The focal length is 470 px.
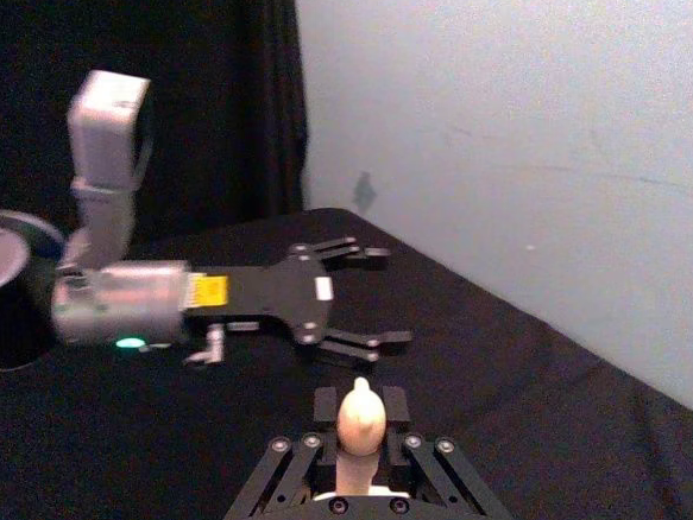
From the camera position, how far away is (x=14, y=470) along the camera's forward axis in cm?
33.4

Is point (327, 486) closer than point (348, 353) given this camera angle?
Yes

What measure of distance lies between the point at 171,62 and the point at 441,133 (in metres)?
0.491

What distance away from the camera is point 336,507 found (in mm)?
99

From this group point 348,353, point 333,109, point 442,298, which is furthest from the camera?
point 333,109

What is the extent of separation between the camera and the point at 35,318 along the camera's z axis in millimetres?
276

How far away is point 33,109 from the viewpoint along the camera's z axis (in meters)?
0.714

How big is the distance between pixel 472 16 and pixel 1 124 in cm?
69.9

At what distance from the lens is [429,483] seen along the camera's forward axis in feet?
0.394

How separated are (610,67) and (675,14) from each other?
56 mm

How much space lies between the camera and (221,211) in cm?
92.0

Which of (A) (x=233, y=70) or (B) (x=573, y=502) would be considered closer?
(B) (x=573, y=502)

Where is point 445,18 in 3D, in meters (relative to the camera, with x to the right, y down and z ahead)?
(0.114, -0.280, 0.536)

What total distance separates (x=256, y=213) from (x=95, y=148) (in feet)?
2.522

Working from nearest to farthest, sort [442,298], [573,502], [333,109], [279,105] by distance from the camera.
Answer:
[573,502] < [442,298] < [333,109] < [279,105]

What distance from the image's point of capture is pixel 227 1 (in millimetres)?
787

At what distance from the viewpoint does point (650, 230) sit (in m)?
0.398

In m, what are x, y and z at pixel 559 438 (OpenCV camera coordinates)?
(0.167, 0.141, 0.370)

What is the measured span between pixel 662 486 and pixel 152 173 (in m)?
0.819

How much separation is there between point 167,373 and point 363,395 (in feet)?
1.144

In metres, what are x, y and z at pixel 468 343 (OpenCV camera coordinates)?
(0.125, 0.086, 0.483)

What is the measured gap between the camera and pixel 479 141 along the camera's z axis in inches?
21.16

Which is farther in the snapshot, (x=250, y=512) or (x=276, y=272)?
(x=276, y=272)
